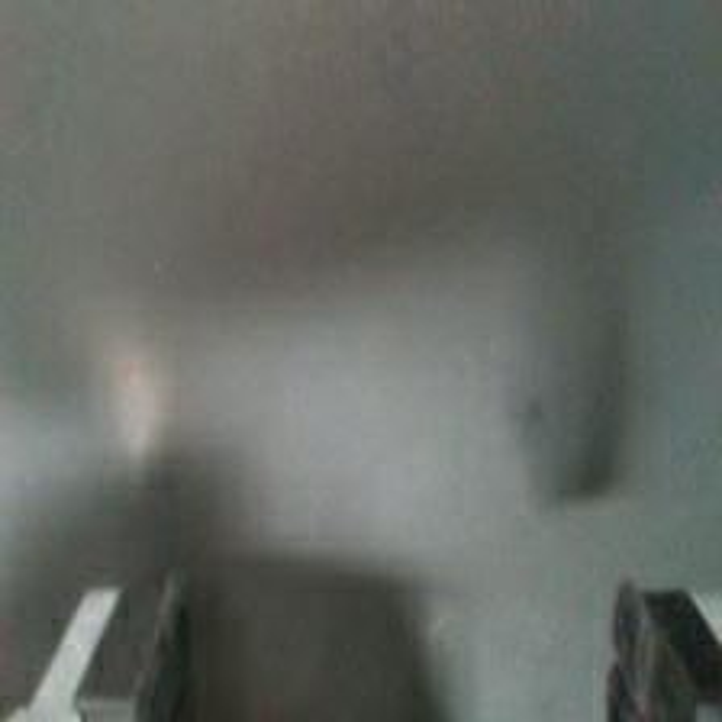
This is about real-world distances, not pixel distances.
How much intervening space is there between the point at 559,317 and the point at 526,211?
0.013m

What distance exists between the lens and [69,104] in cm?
7.8

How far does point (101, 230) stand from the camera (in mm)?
83

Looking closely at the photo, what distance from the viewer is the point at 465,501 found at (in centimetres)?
10.0

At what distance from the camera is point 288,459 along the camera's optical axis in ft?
0.310

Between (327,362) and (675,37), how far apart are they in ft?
0.218

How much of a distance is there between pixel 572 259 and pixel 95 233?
0.267ft

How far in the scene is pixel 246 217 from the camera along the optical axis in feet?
0.278

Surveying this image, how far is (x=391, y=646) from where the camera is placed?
10.5 cm

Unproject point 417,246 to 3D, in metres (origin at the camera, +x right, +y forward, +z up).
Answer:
(0.009, 0.088, 0.011)

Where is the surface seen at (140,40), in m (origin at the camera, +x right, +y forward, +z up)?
(-0.034, 0.078, 0.027)

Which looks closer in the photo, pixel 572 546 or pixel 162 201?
pixel 162 201

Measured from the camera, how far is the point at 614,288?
0.308 feet

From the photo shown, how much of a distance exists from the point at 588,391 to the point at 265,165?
0.064 meters

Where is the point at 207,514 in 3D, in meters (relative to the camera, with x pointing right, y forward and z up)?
(-0.030, 0.095, -0.017)

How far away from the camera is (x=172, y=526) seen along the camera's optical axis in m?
0.095

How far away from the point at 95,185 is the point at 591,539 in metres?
0.100

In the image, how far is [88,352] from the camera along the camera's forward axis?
0.285ft

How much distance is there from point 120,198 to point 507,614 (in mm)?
86
